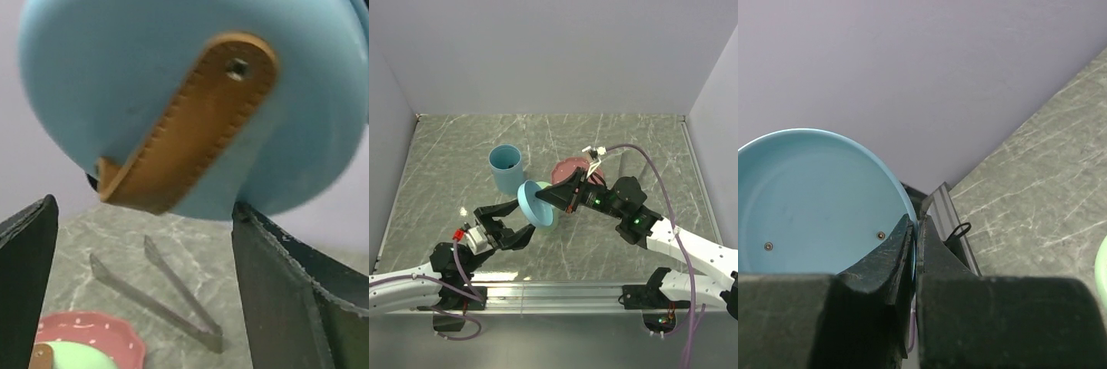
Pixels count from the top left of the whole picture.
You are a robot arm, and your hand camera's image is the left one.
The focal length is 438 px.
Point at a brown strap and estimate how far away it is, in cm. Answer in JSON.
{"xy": [191, 117], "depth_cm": 11.2}
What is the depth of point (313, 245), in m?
0.788
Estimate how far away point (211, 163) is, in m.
0.119
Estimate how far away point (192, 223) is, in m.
0.880
